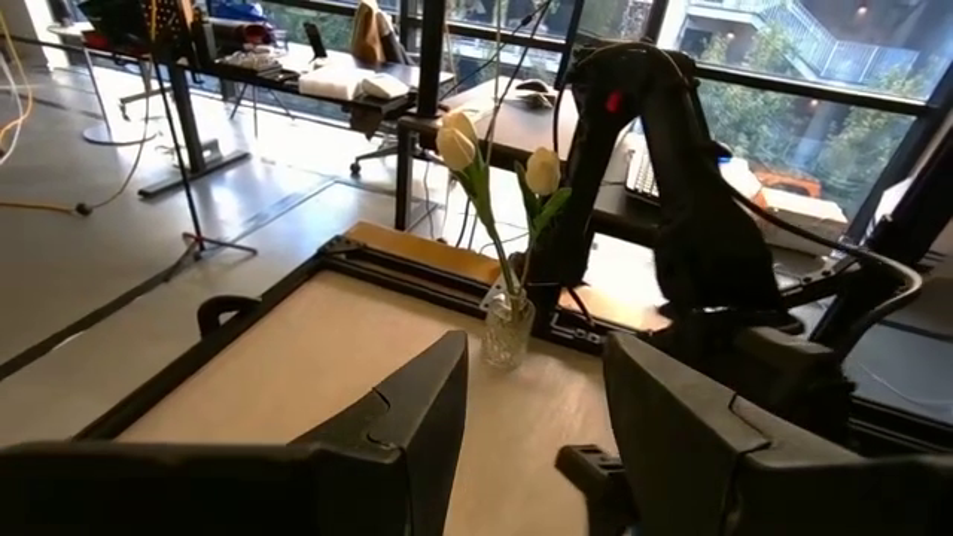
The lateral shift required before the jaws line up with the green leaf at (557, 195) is six centimetres right.
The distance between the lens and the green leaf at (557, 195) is forty-five centimetres.
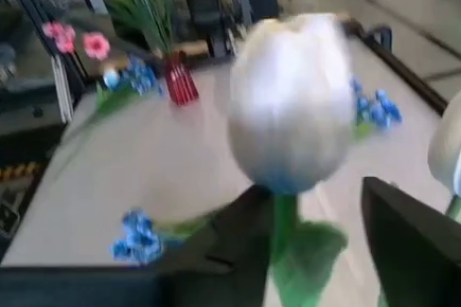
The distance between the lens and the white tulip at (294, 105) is nine centimetres.
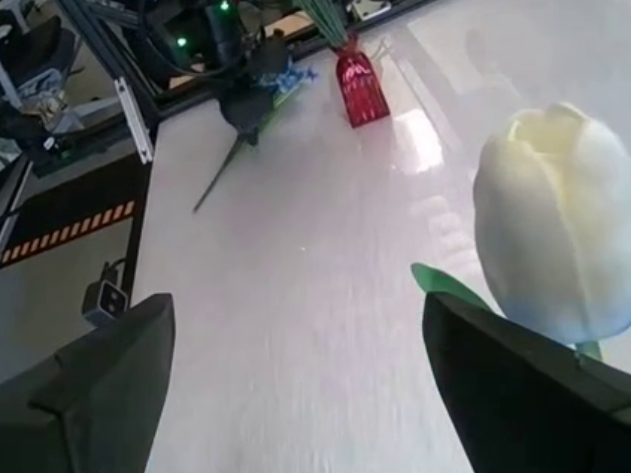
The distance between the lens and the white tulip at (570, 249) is eight centimetres.
